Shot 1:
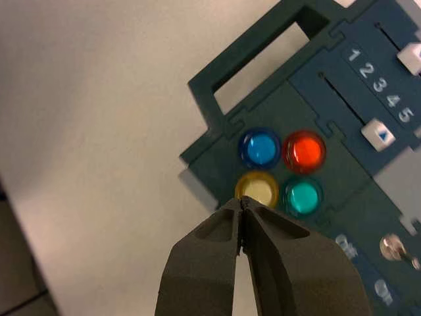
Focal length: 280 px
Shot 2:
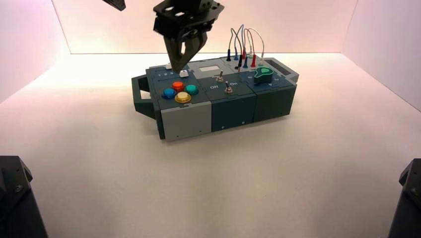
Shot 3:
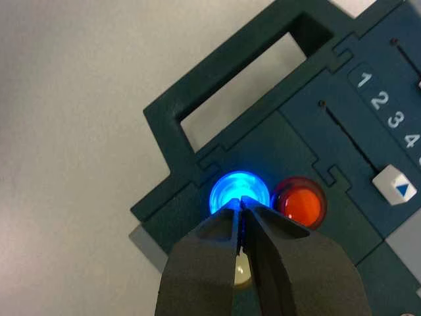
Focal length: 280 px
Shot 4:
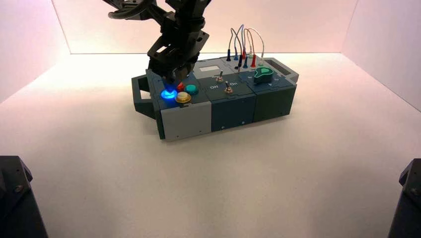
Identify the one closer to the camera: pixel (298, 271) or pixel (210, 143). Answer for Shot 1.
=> Pixel (298, 271) is nearer the lens.
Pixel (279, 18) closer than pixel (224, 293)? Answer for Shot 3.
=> no
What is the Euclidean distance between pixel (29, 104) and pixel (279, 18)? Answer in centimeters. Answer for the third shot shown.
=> About 21.4 centimetres.
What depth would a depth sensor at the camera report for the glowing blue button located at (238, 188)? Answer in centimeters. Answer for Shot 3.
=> The depth is 15.0 centimetres.
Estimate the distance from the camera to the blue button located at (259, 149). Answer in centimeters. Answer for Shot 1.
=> Estimated at 20.0 centimetres.
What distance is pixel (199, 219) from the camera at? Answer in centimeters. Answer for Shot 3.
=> Depth: 15.6 centimetres.
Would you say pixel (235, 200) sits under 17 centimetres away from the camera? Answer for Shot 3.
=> yes
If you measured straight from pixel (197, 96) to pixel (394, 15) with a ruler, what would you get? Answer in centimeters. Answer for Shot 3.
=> About 12.2 centimetres.
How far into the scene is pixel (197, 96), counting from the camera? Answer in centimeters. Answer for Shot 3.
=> It's 15.5 centimetres away.
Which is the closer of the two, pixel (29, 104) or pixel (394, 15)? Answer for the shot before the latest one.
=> Pixel (394, 15), I think.
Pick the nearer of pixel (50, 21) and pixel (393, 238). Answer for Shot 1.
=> Should be pixel (393, 238).
